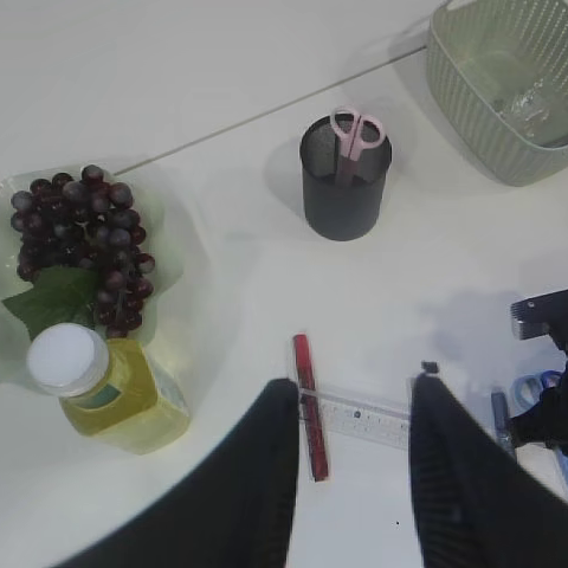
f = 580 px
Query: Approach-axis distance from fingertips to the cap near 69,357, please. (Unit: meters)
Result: 0.192m
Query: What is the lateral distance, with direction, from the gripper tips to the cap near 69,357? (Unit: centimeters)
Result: 16.1cm to the left
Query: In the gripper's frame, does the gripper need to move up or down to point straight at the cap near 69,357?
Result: down
